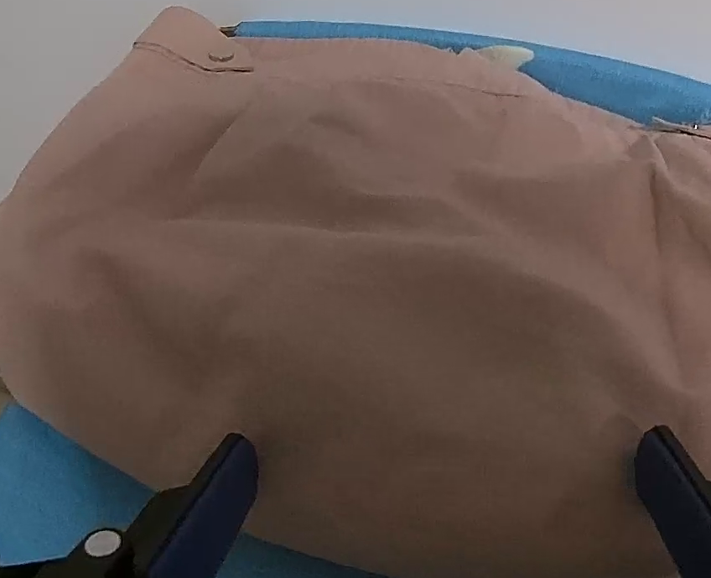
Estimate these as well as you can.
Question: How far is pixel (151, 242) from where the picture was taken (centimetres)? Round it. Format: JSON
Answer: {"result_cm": 15}

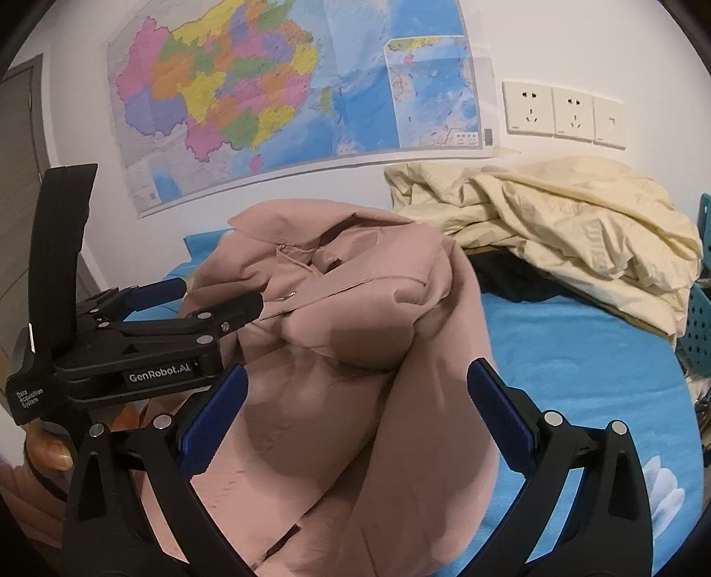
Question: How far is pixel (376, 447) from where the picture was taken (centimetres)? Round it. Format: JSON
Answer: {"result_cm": 14}

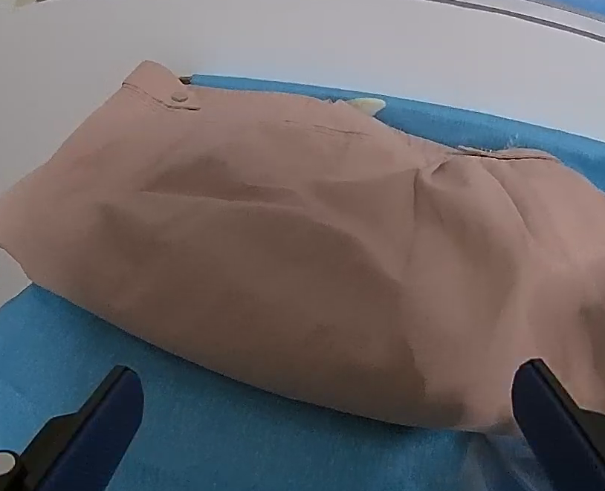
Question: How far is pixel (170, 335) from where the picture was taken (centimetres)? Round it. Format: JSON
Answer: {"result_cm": 21}

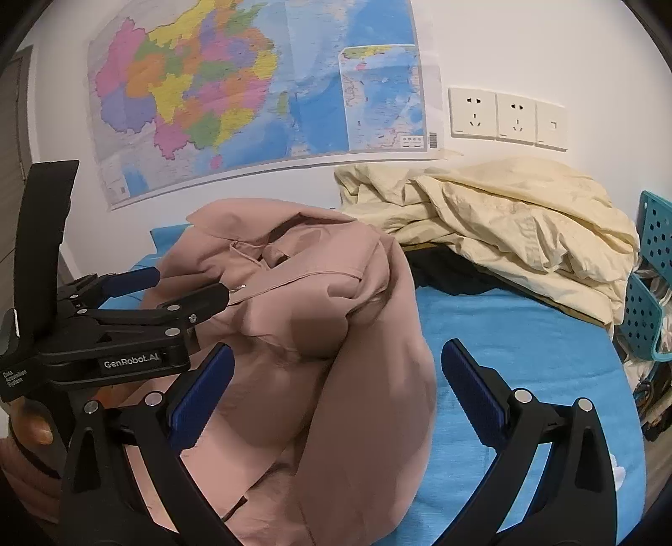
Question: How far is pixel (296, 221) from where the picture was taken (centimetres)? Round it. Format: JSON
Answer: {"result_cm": 28}

